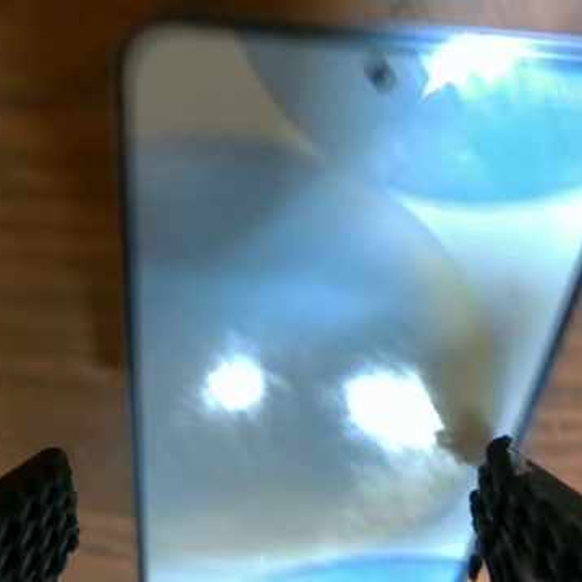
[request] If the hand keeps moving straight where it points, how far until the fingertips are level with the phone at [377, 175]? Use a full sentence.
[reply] In the pointing direction, the distance still to close between the jaws and the phone is 1.6 centimetres.
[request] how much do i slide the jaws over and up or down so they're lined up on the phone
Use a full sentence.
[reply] For the TCP to aim directly at the phone, the required in-plane correction is 2.0 centimetres right and 5.1 centimetres up.
